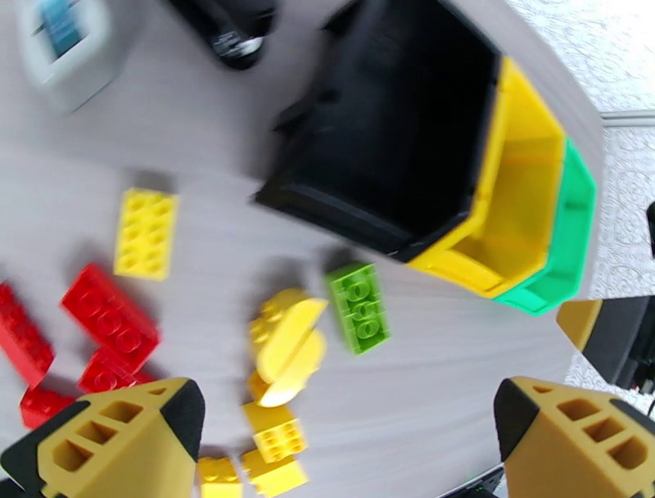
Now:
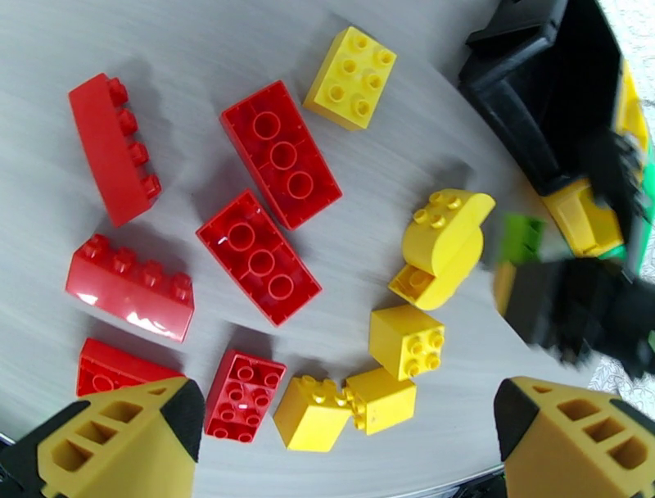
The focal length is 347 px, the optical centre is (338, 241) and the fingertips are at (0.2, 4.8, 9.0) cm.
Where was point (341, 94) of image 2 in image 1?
[134, 260]
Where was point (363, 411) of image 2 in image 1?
[255, 482]
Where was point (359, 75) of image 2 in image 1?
[144, 236]
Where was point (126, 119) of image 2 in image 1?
[11, 322]
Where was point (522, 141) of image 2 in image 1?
[345, 227]
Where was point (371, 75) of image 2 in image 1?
[154, 232]
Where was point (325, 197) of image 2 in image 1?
[149, 346]
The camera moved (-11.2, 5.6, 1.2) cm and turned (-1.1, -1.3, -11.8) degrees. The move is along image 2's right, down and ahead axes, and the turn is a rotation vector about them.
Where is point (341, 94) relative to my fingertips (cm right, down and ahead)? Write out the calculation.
Match in image 1: (134, 260)
Lens distortion: too large to triangulate
Depth by eye ≈ 15.9 cm
Right of the camera ≈ 0.1 cm
Down from the camera ≈ -7.2 cm
From the fingertips = (right, down, depth) − fingertips = (0.1, -7.2, 15.9) − (0.2, 4.8, 9.0) = (-0.1, -12.0, 6.9) cm
Between the fingers? no
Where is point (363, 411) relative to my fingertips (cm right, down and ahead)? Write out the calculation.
Match in image 1: (255, 482)
Lens distortion: too large to triangulate
Depth by eye ≈ 20.4 cm
Right of the camera ≈ 1.6 cm
Down from the camera ≈ 11.0 cm
From the fingertips = (right, down, depth) − fingertips = (1.6, 11.0, 20.4) − (0.2, 4.8, 9.0) = (1.4, 6.2, 11.4) cm
Between the fingers? no
